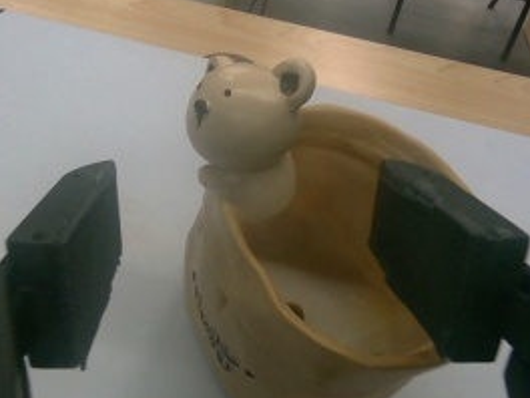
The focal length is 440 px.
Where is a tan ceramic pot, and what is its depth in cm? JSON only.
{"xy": [316, 342], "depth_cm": 8.8}
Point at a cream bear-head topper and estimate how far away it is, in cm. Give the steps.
Location: (247, 99)
Opposite edges: (187, 109), (297, 116)
Size in pixels = √((297 - 187)² + (116 - 109)²) = 110 px
True size ≈ 2.4 cm
Distance from the camera = focal length × true size / size in pixels = 440 × 2.4 / 110 = 9.6 cm
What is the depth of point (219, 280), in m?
0.112
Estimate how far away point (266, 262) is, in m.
0.182
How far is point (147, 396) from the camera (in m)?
0.149
